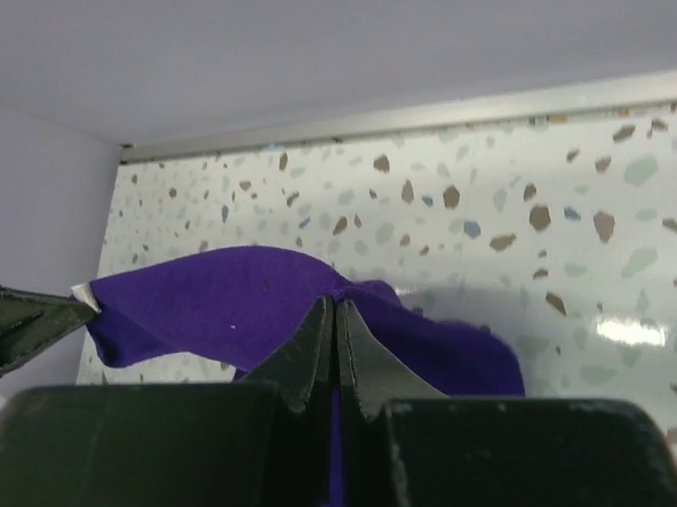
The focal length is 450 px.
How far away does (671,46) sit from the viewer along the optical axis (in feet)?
0.886

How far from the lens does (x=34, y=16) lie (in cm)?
36.1

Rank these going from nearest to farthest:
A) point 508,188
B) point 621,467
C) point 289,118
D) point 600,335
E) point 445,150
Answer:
point 621,467, point 600,335, point 508,188, point 445,150, point 289,118

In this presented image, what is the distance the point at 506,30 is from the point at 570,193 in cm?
11.6

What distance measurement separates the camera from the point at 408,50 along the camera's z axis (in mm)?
325

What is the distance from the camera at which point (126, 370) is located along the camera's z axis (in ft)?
2.021

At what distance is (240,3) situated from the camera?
0.299 metres

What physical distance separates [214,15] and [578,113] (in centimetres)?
26.7

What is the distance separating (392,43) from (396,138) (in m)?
0.096

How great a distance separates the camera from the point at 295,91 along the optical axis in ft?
1.403

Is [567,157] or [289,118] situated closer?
[567,157]

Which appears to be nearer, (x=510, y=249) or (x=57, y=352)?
(x=510, y=249)

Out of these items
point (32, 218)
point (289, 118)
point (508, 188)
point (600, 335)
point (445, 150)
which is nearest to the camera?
point (600, 335)

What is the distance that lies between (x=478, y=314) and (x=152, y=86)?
0.399 meters

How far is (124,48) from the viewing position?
39.2 centimetres

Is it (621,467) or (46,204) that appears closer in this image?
(621,467)

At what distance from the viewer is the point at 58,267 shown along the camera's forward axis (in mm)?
715

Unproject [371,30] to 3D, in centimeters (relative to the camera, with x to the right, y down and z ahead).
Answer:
(2.2, -15.4, 30.8)

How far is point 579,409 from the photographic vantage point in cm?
3.2

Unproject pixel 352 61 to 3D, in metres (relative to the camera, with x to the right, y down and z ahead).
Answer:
(0.011, -0.152, 0.353)

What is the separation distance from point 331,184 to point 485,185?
0.154 m

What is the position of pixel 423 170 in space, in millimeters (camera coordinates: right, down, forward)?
(72, -70, 380)

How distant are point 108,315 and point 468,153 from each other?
30.7cm
